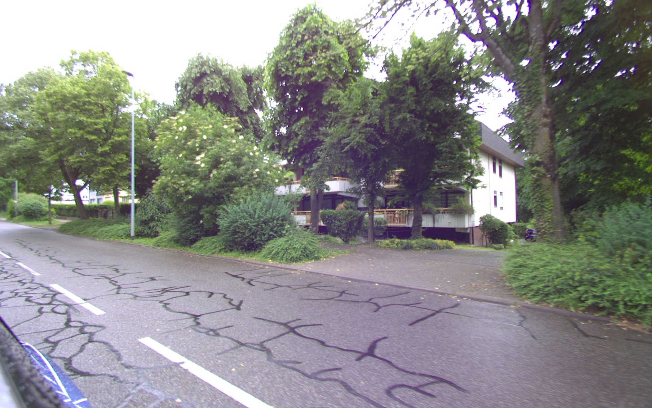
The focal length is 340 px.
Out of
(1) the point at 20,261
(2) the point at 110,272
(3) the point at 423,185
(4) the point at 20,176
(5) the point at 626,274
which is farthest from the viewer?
(4) the point at 20,176

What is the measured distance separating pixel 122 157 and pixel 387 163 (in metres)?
15.5

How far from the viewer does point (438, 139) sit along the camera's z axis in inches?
529

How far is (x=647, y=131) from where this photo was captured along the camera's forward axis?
9827 millimetres

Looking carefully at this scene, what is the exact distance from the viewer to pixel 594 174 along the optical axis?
34.9 ft

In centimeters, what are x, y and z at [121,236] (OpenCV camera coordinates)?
(-1092, 180, 1858)

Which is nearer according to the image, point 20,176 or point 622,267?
point 622,267

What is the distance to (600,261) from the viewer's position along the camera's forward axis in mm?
5355

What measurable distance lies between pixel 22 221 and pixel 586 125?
49.0 m

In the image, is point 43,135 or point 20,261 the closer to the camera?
point 20,261

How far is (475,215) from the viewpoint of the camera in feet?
74.6

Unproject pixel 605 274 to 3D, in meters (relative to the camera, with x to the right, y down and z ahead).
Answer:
(4.31, 1.05, 5.13)

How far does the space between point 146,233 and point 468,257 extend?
16144mm

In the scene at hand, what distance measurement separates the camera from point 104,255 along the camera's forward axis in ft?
39.0

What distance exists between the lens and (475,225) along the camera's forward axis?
2267cm

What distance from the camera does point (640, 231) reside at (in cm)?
573

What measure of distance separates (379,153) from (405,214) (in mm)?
10933

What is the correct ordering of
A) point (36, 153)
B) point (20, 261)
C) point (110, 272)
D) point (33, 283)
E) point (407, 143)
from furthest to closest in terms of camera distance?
point (36, 153), point (407, 143), point (20, 261), point (110, 272), point (33, 283)

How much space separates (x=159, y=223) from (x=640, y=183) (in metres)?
22.2

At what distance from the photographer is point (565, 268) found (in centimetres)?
564

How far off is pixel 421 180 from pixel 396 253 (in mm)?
4394

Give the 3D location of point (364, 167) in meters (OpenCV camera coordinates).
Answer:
(1.79, -1.42, 13.99)

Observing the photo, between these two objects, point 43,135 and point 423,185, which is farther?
point 43,135
